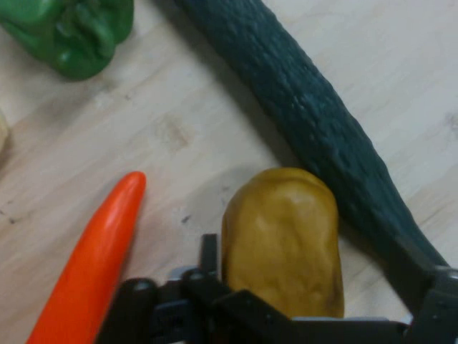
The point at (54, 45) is 4.0 cm above the tabletop.
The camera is 23.8 cm above the tabletop.
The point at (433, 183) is 0.0 cm above the tabletop.
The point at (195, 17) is 2.4 cm above the tabletop.
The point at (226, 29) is 3.2 cm above the tabletop.
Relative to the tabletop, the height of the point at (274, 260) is 4.9 cm.
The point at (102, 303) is 1.9 cm above the tabletop.
